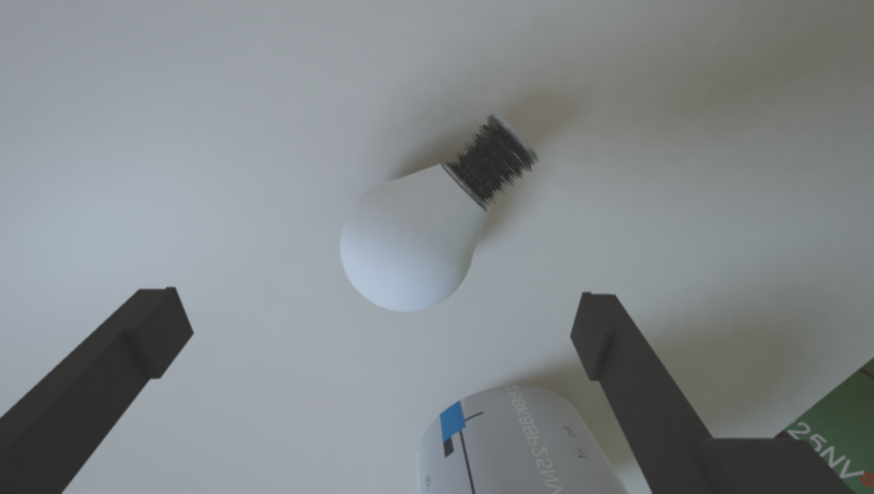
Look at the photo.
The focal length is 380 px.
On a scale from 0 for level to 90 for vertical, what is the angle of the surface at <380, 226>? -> 44°
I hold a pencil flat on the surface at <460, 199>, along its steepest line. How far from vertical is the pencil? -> 61°
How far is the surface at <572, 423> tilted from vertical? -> 3°
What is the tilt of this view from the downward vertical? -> 25°
